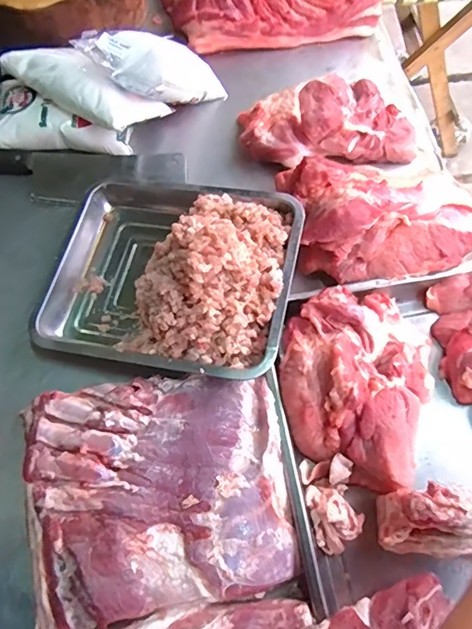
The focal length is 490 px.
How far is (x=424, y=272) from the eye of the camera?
618 mm

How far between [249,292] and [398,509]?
0.286 meters

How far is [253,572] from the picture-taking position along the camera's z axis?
489 mm

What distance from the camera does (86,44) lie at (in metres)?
0.645

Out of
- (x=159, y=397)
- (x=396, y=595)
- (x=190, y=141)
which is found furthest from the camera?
(x=190, y=141)

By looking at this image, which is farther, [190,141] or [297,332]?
[190,141]

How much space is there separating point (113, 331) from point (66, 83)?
354mm

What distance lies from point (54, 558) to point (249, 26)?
82.0 centimetres

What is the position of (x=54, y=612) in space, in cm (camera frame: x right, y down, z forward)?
(-17.6, 29.0, 48.8)

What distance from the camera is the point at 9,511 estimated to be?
1.802ft

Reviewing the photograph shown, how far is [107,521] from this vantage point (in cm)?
50.5

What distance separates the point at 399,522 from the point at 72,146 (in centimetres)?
65.7

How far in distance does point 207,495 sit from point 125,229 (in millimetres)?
378

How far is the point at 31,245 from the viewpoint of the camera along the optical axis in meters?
0.672

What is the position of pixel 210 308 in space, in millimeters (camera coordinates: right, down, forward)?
(-28, -7, 546)

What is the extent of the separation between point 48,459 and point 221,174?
525mm

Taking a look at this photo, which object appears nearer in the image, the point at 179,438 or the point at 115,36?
the point at 179,438

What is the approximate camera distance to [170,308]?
556 mm

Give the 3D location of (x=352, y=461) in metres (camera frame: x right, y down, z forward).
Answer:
(0.131, 0.165, 0.541)

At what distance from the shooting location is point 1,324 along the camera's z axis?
62.7 centimetres

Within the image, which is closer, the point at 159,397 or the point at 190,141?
the point at 159,397

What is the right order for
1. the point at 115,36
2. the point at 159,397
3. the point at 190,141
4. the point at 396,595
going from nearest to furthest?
the point at 396,595, the point at 159,397, the point at 115,36, the point at 190,141

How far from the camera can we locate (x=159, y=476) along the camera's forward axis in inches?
20.69
